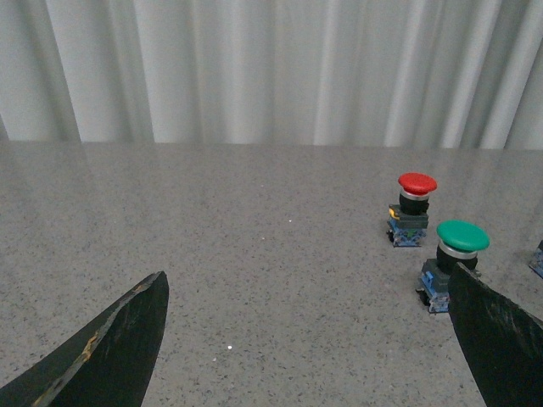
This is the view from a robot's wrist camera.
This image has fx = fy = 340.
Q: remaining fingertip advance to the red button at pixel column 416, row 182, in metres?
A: 0.232 m
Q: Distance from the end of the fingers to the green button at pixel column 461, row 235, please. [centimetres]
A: 21.9 cm
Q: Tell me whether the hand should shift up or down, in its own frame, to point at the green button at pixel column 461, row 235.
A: down
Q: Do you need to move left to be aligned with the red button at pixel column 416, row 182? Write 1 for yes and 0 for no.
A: 0
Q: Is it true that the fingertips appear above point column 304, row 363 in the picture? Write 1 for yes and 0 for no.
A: 1
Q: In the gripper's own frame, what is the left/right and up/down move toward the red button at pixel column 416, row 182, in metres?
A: right: 0.138 m; down: 0.079 m
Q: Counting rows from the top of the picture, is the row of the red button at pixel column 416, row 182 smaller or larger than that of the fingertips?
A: smaller
